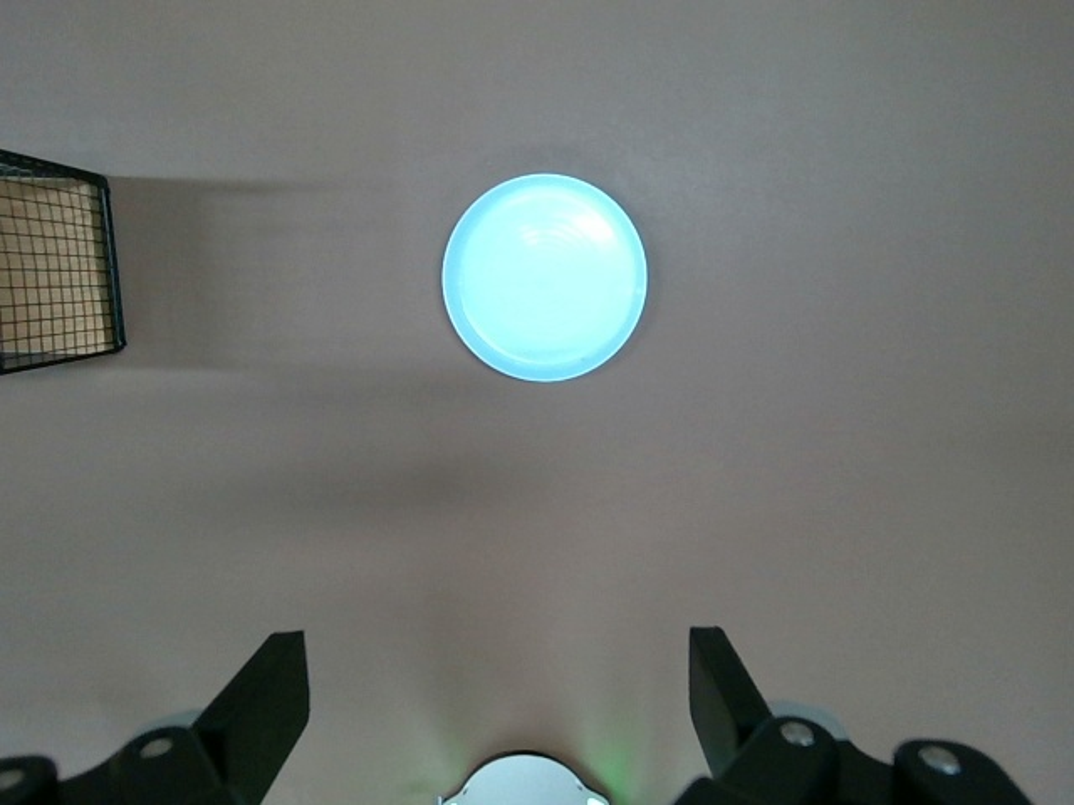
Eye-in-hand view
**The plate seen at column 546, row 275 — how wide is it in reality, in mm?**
184 mm

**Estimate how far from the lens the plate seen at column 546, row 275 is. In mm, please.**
597 mm

